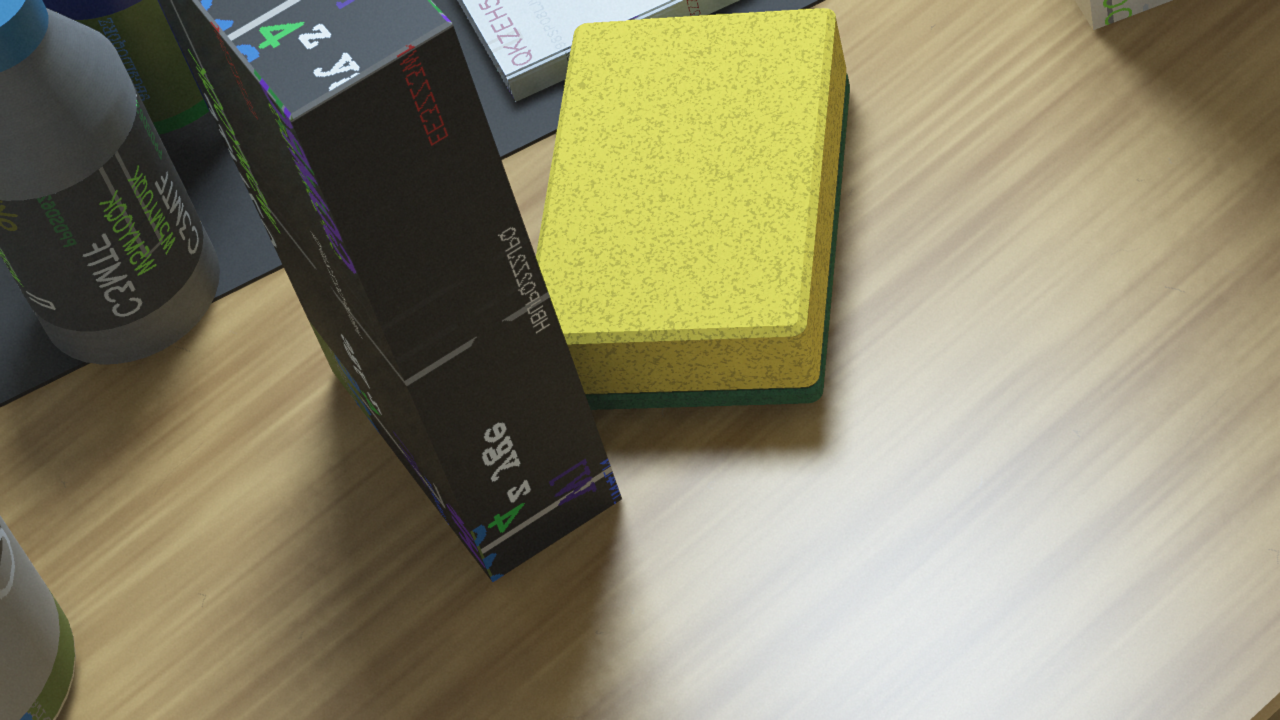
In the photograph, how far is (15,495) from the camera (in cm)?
76.3

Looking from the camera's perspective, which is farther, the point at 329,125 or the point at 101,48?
the point at 101,48

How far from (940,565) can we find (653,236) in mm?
114

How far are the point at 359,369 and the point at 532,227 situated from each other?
0.09 meters

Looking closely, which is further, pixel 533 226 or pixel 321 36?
pixel 533 226

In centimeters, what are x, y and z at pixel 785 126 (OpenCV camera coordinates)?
(3.8, -6.1, 74.5)

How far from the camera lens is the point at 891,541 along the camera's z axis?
698 mm

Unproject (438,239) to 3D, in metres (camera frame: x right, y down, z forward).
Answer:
(-0.044, -0.027, 0.625)

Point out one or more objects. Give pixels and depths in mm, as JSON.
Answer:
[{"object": "sponge", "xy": [698, 207], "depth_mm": 734}]

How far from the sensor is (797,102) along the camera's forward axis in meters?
0.75

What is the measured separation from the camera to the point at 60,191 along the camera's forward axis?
72.9 centimetres

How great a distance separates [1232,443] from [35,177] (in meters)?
0.31

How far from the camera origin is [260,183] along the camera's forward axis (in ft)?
2.23

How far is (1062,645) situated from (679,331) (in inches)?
4.86

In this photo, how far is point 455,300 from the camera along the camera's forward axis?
2.102 ft

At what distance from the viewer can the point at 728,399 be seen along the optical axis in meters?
0.73

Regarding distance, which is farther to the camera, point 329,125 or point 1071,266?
point 1071,266

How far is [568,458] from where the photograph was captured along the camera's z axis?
2.293 ft
